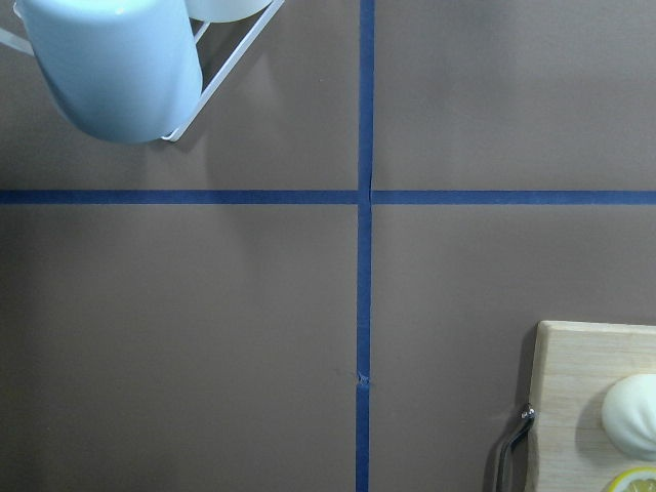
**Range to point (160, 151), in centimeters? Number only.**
34.4

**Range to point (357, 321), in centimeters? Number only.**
35.8

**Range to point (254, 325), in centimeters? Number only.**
36.0

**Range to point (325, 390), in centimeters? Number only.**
36.5

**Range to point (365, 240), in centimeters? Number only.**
35.1

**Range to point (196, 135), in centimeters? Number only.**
34.2

